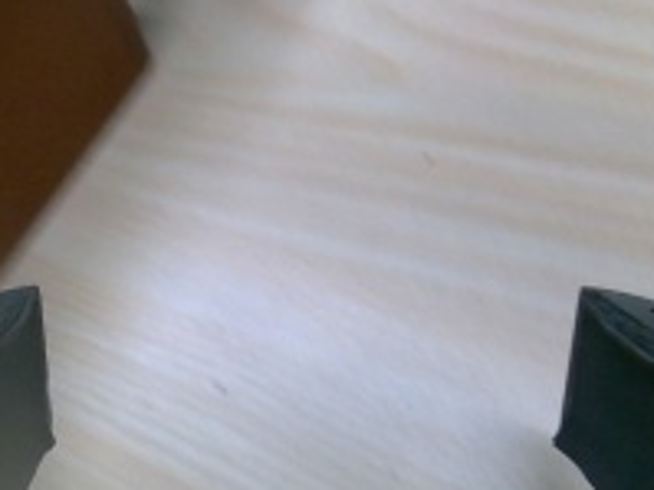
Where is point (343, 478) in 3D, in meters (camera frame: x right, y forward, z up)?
(0.003, 0.129, -0.042)

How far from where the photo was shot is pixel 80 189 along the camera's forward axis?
0.174 m

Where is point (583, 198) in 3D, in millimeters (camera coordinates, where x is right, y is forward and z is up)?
(51, 151, 9)

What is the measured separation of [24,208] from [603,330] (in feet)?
0.432

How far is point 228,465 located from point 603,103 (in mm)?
110

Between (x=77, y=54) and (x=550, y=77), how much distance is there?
0.355 ft

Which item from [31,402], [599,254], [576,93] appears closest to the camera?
[31,402]

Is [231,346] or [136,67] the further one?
[136,67]

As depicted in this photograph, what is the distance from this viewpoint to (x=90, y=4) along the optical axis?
0.533 ft

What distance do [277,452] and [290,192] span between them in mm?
59

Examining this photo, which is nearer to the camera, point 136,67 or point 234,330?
point 234,330

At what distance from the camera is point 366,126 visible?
17.0 centimetres

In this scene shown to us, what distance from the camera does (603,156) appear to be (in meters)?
0.156

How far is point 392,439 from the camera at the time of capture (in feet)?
0.431

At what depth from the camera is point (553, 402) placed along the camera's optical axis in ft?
0.429

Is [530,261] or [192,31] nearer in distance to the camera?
[530,261]

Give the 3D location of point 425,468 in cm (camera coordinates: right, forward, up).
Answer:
(1.7, 12.8, -4.0)

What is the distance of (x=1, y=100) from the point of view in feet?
0.483

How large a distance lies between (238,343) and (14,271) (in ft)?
0.200

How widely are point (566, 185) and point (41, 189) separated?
118mm

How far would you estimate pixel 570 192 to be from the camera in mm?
152

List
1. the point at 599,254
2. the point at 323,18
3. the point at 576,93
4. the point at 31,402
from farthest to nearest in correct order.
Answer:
1. the point at 323,18
2. the point at 576,93
3. the point at 599,254
4. the point at 31,402

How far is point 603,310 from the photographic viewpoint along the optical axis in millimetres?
83
